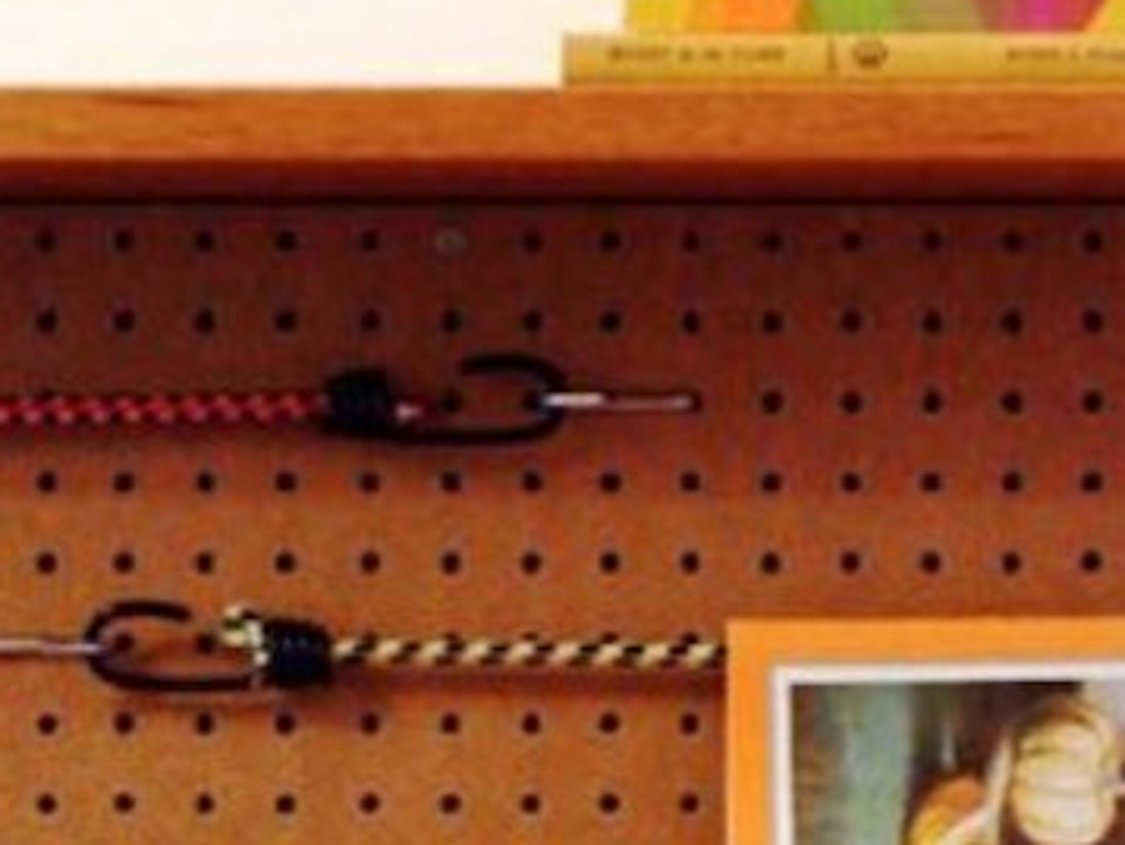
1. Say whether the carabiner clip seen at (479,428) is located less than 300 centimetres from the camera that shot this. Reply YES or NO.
YES
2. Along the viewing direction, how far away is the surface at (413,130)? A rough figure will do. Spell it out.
One hundred forty-one centimetres
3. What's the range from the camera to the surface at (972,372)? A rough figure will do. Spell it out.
One hundred fifty-four centimetres
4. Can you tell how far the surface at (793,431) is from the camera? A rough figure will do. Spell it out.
One hundred fifty-four centimetres
